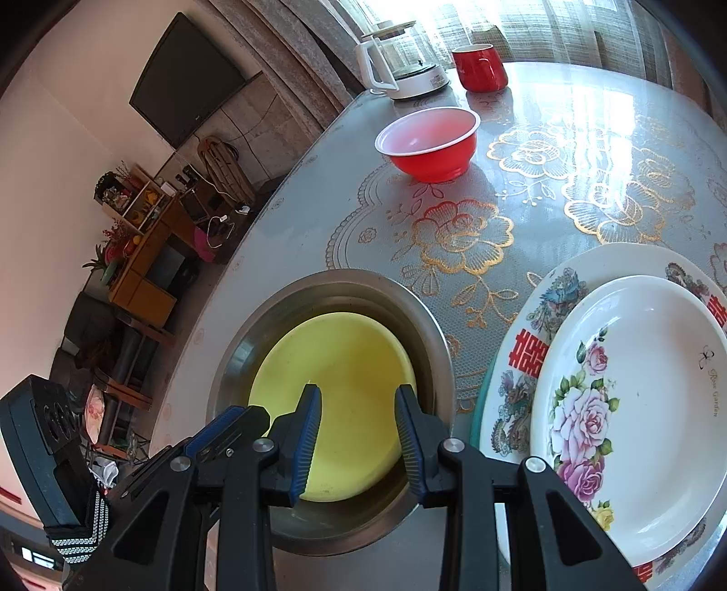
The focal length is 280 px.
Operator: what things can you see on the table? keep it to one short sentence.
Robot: there's a kettle, a mug, some bowls, a metal basin and patterned plates on the table.
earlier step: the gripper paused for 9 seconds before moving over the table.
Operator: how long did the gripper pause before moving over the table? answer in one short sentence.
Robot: it paused for 9 seconds.
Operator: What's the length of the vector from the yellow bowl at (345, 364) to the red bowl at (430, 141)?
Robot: 265mm
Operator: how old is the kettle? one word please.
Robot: unknown
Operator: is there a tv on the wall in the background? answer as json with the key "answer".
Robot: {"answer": "yes"}
